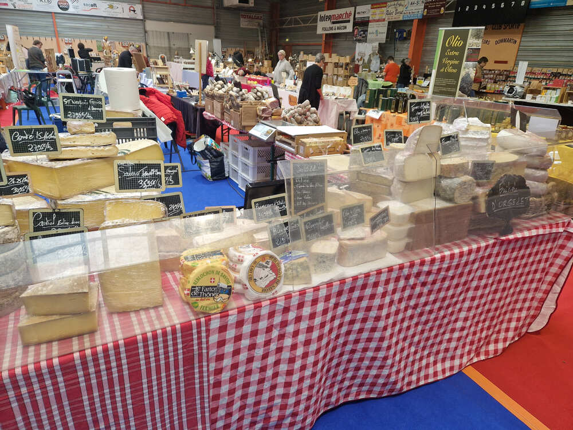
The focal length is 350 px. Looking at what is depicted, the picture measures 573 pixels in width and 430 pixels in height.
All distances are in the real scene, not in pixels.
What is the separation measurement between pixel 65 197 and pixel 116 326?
0.86 m

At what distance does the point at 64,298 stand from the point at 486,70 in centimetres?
1301

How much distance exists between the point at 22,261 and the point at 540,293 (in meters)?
3.10

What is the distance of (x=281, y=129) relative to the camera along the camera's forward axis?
427cm

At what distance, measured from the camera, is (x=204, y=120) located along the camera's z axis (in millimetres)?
7484

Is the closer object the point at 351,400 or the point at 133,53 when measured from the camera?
the point at 351,400

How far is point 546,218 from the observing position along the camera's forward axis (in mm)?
2387

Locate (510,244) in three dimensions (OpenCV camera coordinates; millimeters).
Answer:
(1377, 181, 2119)

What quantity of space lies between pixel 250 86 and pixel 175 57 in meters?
11.2

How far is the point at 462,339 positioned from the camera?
224 cm

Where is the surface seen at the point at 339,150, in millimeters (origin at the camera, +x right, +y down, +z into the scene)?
(620, -754, 4039)

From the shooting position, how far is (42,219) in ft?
4.45

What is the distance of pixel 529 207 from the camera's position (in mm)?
2275

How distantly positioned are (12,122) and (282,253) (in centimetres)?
1062

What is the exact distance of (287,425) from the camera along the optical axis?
5.71 feet

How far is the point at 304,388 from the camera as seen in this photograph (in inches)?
67.2

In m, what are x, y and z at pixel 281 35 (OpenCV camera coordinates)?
(-0.35, -11.37, 21.92)

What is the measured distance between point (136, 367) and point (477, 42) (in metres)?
4.07

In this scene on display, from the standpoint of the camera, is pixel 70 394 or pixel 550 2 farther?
pixel 550 2

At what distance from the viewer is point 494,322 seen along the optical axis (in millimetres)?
2361

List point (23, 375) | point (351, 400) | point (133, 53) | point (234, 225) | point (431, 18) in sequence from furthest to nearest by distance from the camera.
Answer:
point (431, 18), point (133, 53), point (351, 400), point (234, 225), point (23, 375)

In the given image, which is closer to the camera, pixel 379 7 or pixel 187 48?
pixel 379 7

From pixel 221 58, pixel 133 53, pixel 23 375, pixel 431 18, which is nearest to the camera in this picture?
pixel 23 375
